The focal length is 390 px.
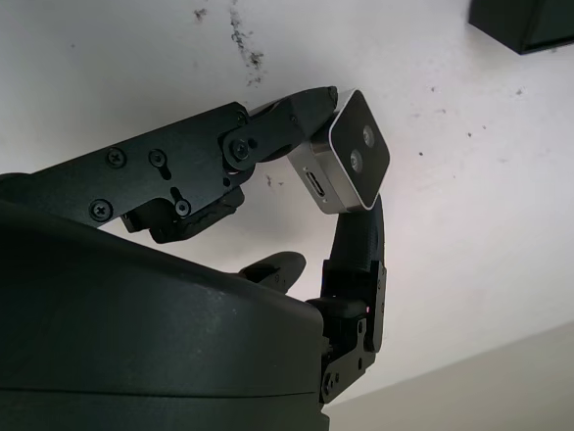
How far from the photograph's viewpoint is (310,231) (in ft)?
0.903

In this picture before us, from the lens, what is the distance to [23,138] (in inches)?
6.97

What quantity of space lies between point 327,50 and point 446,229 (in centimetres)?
19.8

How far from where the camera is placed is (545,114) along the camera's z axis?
0.807 ft

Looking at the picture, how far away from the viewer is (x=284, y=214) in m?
0.256

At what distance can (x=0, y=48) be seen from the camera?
148 mm

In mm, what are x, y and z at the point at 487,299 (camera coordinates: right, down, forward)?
(236, 99, 449)

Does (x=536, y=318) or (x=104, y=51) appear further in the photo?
(x=536, y=318)

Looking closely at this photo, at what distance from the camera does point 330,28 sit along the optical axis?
0.171 meters

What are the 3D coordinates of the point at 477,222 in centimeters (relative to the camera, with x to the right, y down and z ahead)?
(16.0, 0.6, 32.0)

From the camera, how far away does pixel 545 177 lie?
29.8 cm

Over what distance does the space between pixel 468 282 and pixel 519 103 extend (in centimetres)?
22.3

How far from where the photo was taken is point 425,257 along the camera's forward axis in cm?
34.0

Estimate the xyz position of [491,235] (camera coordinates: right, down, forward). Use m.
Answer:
(0.183, 0.018, 0.341)

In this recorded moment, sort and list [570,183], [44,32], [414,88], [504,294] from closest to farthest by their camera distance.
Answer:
[44,32] → [414,88] → [570,183] → [504,294]

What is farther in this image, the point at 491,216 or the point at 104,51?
the point at 491,216

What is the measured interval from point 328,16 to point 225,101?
6.1 cm

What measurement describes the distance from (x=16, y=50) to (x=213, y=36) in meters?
0.076

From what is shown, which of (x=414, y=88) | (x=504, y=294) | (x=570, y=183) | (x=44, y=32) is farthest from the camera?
(x=504, y=294)

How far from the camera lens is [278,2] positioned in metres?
0.159

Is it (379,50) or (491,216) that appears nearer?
(379,50)

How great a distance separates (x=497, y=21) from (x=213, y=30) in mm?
125

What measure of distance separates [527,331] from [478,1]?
57.5cm
